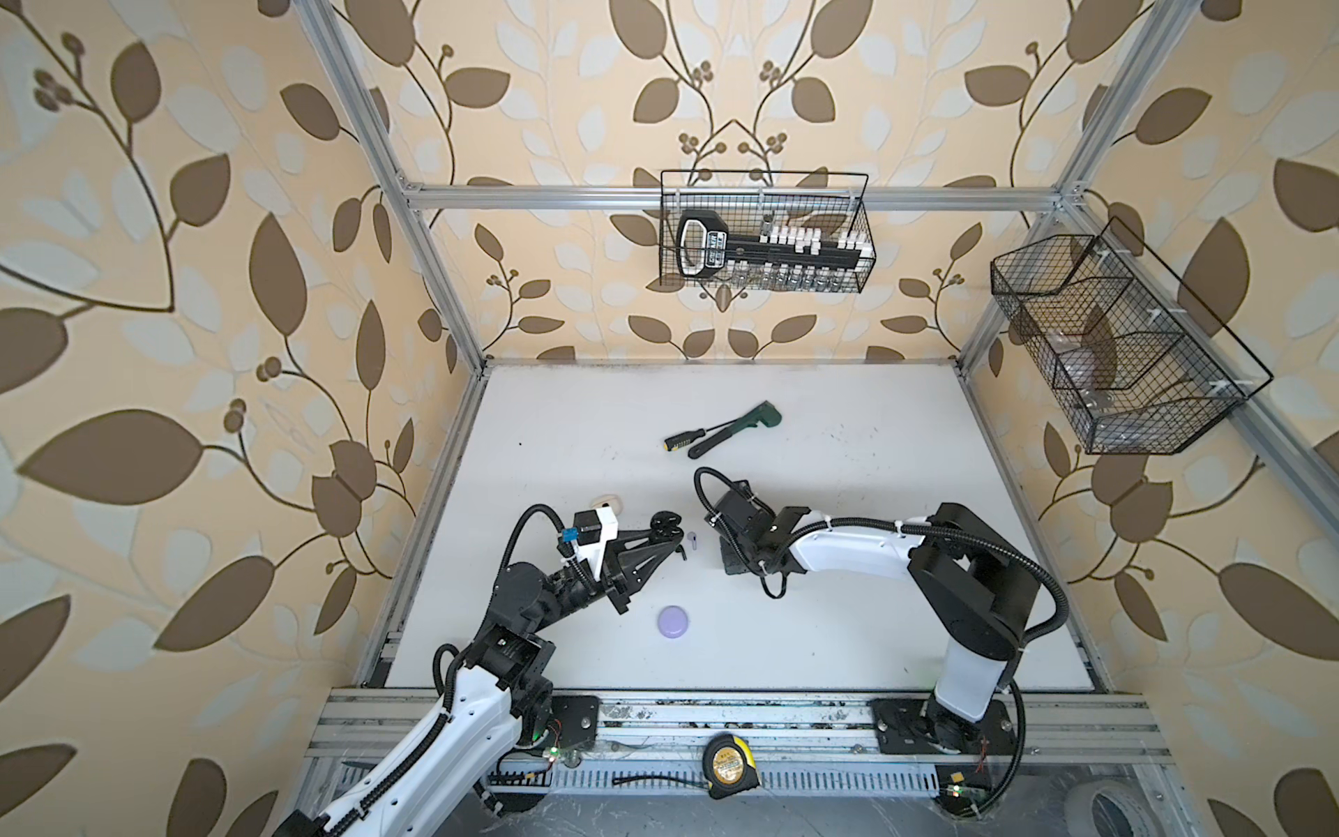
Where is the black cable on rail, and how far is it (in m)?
(616, 779), 0.710 m
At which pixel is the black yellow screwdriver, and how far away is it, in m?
(674, 441), 1.052 m
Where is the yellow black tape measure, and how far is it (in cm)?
(729, 760), 69.5 cm
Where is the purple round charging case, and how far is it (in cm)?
(673, 620), 84.7 cm
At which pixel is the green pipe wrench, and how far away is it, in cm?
(766, 414), 110.9 cm
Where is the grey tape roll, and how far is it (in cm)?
(1098, 808), 69.1 cm
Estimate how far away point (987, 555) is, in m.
0.496
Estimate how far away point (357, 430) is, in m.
0.838
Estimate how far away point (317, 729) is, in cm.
75.2
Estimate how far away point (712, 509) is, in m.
0.723
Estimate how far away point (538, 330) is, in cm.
118.5
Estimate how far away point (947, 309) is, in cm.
113.7
